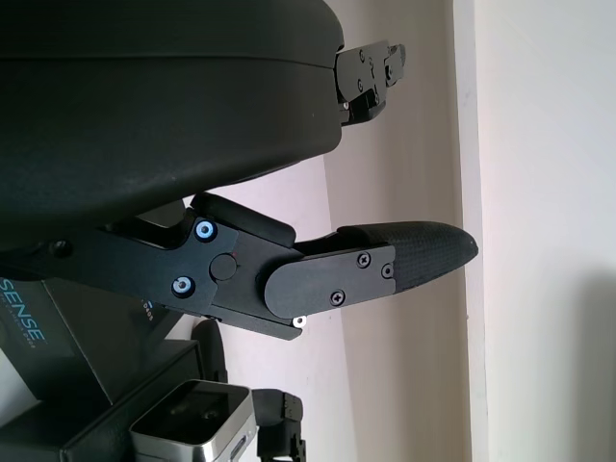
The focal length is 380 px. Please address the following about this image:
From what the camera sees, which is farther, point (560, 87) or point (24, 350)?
point (560, 87)

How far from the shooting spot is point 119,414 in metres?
0.14

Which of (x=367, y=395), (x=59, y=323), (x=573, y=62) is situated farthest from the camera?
(x=367, y=395)

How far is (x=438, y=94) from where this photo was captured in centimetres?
42.3

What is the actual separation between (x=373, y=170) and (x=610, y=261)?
0.29 m

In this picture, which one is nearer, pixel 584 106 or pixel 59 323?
pixel 59 323

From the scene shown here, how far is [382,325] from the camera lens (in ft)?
1.74

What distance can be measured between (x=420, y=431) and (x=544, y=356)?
209 millimetres

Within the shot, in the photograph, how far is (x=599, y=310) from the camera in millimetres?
456

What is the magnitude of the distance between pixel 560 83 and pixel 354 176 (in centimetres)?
24.4

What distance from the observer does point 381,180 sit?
0.47 metres

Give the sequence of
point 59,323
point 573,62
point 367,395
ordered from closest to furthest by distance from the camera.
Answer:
1. point 59,323
2. point 573,62
3. point 367,395

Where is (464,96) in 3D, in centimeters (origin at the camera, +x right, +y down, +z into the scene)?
(17.2, -14.2, 40.9)

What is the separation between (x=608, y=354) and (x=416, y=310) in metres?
0.24

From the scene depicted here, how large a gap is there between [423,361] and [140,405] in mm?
455

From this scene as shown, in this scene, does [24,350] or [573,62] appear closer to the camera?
[24,350]

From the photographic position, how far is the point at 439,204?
45.8 centimetres

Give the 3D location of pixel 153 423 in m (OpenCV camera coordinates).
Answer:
(-0.061, 0.078, 0.148)

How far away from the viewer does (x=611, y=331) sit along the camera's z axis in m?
0.46

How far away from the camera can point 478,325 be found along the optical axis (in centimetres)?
48.4

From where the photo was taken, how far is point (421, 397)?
0.54m

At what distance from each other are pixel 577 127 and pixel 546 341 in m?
0.27

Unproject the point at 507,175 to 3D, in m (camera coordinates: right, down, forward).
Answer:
(0.237, -0.060, 0.442)
